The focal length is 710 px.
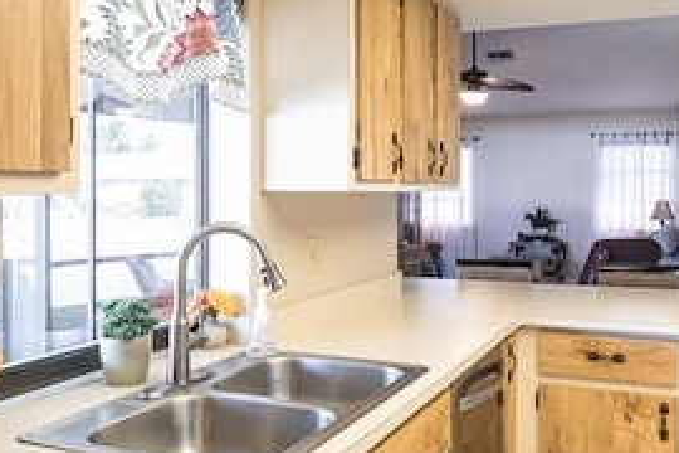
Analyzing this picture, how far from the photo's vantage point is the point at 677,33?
230 inches

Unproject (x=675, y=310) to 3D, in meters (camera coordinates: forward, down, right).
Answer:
(2.53, 0.30, 1.22)

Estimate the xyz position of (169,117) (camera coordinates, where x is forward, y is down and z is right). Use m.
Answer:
(2.23, -0.34, -0.52)

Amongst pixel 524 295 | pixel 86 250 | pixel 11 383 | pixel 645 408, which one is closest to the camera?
pixel 11 383

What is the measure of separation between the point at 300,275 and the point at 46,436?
4.10 feet

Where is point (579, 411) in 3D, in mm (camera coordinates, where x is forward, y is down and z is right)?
(2462, 638, 841)

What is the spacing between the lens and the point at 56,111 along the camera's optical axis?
1164 millimetres

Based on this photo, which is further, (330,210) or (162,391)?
(330,210)

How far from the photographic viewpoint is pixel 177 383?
5.65 ft

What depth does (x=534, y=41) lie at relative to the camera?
229 inches

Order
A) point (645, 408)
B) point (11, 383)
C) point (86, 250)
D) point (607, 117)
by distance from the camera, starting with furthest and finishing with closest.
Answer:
point (607, 117) → point (645, 408) → point (86, 250) → point (11, 383)

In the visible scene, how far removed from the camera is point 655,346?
7.71 feet

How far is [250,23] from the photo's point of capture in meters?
2.27

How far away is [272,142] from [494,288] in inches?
59.2

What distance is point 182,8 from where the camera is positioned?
1.97m

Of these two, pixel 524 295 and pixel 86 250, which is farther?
pixel 524 295

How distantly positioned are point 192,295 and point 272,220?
39 cm

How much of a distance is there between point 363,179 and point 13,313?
107 cm

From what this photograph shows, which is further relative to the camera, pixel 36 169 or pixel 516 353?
pixel 516 353

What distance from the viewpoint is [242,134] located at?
7.52 feet

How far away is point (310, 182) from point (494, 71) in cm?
548

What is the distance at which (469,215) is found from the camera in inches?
415

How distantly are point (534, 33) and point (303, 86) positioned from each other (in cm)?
387
